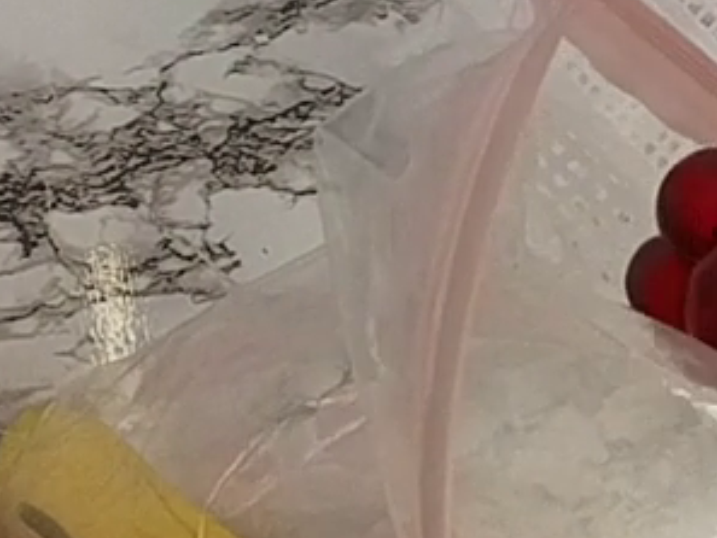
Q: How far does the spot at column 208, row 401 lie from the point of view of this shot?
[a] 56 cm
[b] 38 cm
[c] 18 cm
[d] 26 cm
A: d
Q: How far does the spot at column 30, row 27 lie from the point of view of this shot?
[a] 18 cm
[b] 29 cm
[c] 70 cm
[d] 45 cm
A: b
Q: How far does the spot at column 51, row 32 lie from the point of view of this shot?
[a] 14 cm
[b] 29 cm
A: b
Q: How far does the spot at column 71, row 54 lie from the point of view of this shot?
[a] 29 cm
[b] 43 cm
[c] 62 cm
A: a
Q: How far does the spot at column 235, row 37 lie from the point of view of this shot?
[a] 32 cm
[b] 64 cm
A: a
